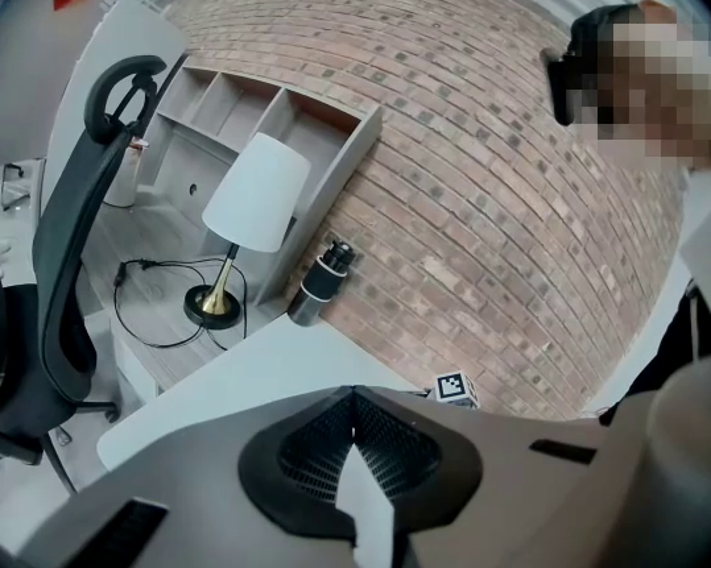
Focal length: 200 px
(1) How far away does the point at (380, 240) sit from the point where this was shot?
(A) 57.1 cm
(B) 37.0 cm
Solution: A
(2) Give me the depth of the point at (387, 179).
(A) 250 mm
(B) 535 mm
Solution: B
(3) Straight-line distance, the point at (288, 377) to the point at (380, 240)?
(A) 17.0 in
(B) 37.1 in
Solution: A
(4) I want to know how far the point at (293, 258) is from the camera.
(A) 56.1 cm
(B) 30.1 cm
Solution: A
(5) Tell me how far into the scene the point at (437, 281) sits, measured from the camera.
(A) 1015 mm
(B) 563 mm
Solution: B
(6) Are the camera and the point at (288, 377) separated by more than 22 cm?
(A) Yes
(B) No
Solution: A
